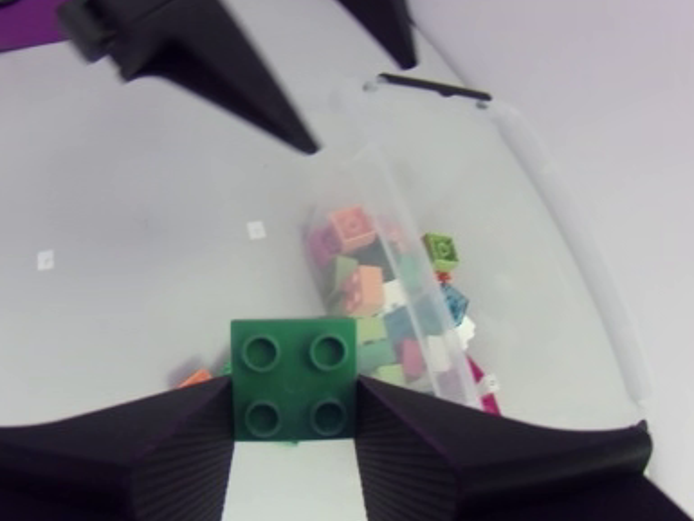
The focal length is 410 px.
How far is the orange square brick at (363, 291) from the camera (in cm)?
28.9
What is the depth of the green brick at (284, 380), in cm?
10.0
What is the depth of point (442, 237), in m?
0.381
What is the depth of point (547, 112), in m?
0.519
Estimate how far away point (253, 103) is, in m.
0.132
